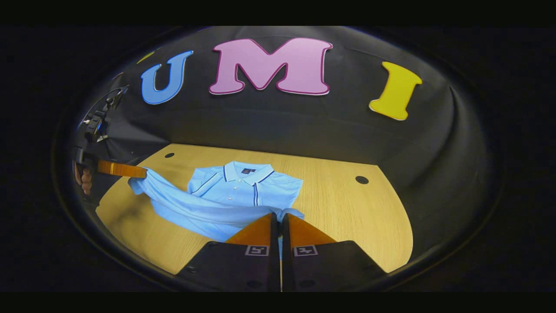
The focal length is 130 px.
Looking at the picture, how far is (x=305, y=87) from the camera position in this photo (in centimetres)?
32.5

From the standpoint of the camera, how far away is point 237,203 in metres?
0.353

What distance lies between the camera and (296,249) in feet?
0.217

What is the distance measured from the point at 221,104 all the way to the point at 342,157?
0.576 m

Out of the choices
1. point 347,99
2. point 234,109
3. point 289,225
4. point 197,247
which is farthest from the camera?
point 234,109

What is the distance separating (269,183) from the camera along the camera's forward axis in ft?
1.436

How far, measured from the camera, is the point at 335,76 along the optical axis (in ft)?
0.880

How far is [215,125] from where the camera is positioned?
50.2 centimetres

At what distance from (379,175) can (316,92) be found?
514 mm

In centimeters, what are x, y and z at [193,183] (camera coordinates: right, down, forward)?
(-30.2, 6.6, 39.1)

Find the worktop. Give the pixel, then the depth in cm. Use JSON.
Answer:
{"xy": [347, 204], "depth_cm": 36.1}

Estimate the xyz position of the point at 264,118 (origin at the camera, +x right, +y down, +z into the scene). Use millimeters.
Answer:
(-51, -203, 450)

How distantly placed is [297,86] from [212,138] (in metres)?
0.473

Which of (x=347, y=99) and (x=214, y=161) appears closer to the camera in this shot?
(x=347, y=99)

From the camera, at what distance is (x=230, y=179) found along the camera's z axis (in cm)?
43.5

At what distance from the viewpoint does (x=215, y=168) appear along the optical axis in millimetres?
482

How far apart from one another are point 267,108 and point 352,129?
324 mm

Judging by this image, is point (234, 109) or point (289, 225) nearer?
point (289, 225)
